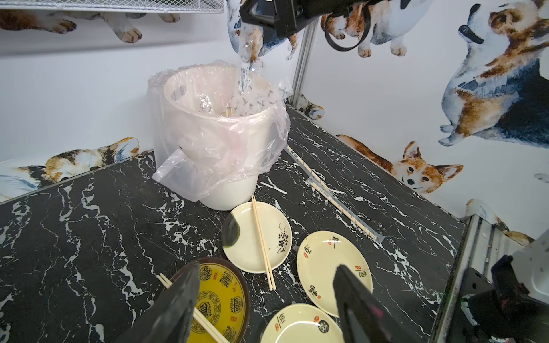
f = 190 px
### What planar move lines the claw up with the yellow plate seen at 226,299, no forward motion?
0.073 metres to the left; 0.251 metres down

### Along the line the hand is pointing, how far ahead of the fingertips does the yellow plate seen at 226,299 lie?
0.136 metres

